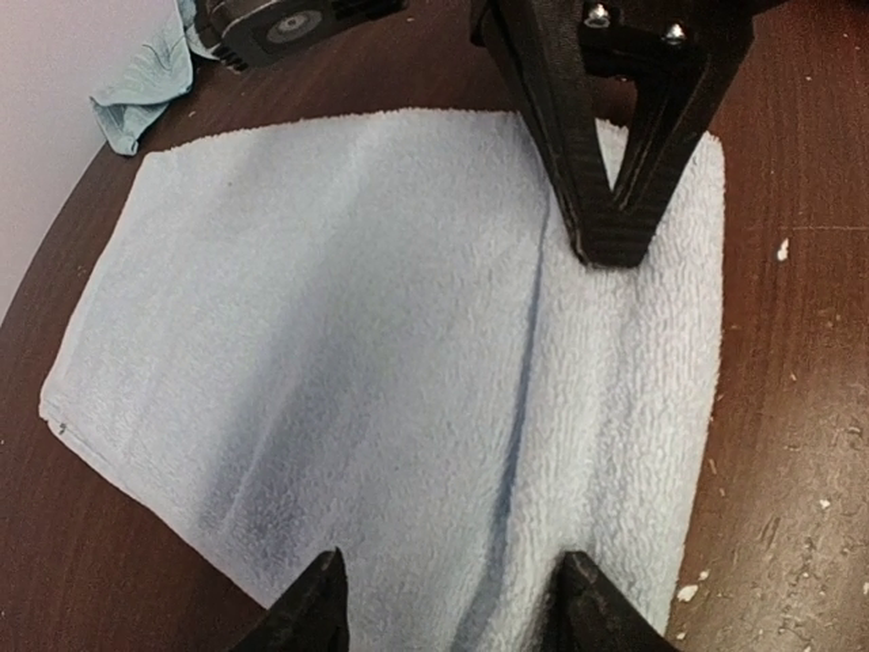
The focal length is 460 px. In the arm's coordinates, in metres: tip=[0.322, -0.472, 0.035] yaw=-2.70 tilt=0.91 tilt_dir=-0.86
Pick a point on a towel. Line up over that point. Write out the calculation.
Towel: pixel (342, 338)
Where the gripper would land: (456, 575)
Gap right in the image ≈ -0.035 m
Gap up in the image ≈ 0.065 m
Image right, in the arm's axes = (cos(yaw), sin(yaw)) = (cos(-2.70), sin(-2.70)) = (-0.904, -0.427)
Image up, in the arm's axes = (-sin(yaw), cos(yaw)) = (0.427, -0.904)
Move = gap right × image right + gap up × image up = -0.035 × (-0.904, -0.427) + 0.065 × (0.427, -0.904) = (0.059, -0.044) m
New position = tip + move = (0.322, -0.472) + (0.059, -0.044) = (0.381, -0.516) m
Distance to move = √(0.059² + (-0.044)²) = 0.074 m
Lined up to begin with (within 0.02 m)? 0.074 ≥ 0.02, so no
